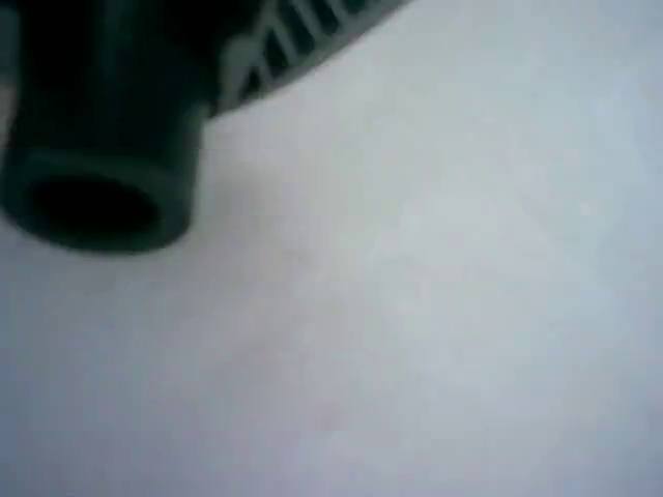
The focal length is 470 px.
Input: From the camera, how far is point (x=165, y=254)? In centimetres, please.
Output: It's roughly 13.6 centimetres from the lens.
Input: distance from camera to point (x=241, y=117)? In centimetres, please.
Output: Close to 12.3 centimetres.
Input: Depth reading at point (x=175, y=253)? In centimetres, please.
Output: Looks like 13.6 centimetres.
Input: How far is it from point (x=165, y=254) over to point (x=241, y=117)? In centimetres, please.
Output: ~4.6 centimetres
